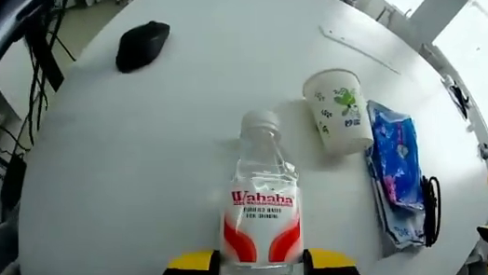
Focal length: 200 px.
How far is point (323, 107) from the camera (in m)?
0.188
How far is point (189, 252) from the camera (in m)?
0.136
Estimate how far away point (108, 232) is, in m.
0.119
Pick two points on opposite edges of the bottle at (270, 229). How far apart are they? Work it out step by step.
True span ≈ 4.6 cm
Opposite edges: (222, 226), (300, 231)
Apparent span = √((300 - 222)² + (231 - 226)²) = 78 px
